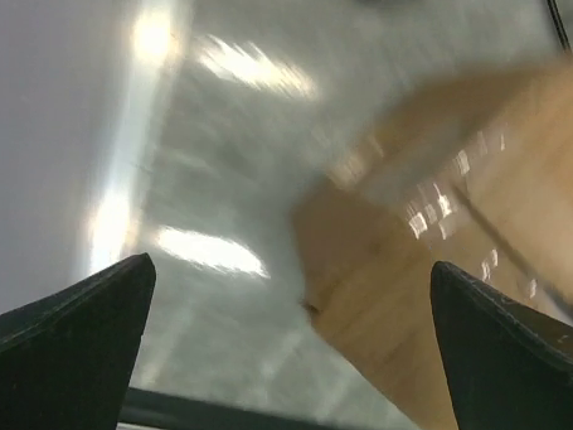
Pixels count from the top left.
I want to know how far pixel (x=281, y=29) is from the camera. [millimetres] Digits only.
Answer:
341
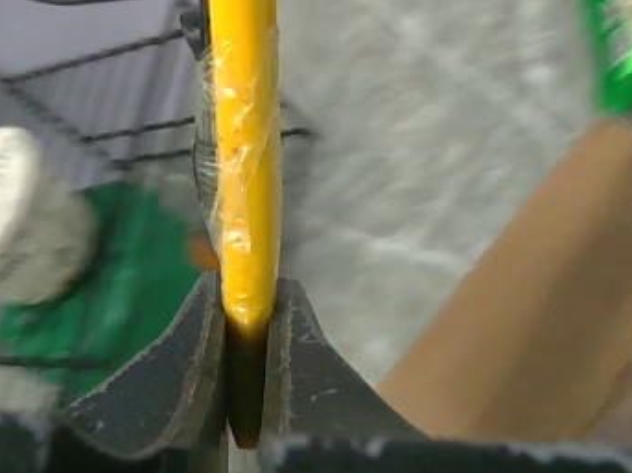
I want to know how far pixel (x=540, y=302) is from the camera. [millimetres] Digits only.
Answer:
222
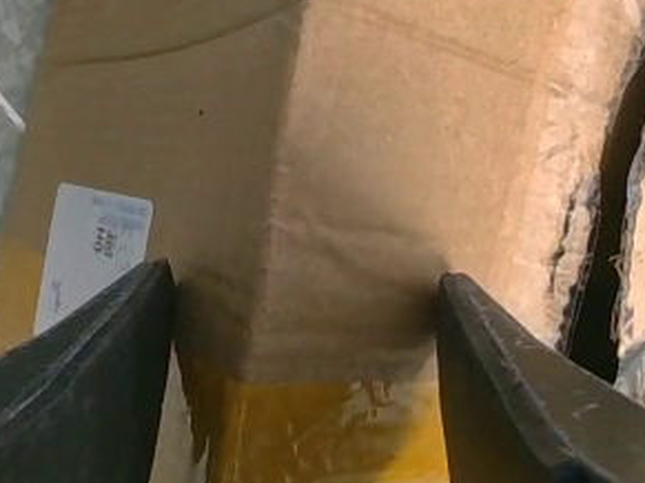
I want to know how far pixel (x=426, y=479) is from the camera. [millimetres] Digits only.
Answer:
145
